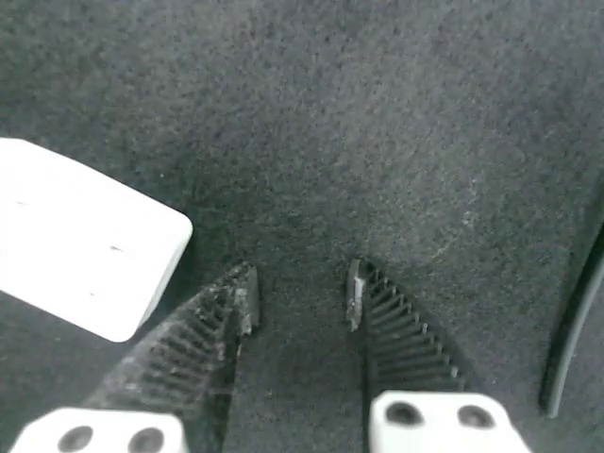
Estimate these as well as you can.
Input: Let me know the depth of the point at (30, 298).
a. 9.5 cm
b. 20.0 cm
Output: a
Input: Let me know the depth of the point at (19, 55).
a. 6.2 cm
b. 10.1 cm
Output: b
Input: Let me know the depth of the point at (274, 128).
a. 11.0 cm
b. 7.2 cm
Output: a
Input: Let me know the depth of the white block at (86, 251).
a. 14.4 cm
b. 9.5 cm
c. 6.2 cm
d. 21.9 cm
Output: b
Input: Let me know the depth of the point at (36, 278).
a. 5.3 cm
b. 2.9 cm
c. 9.5 cm
Output: c
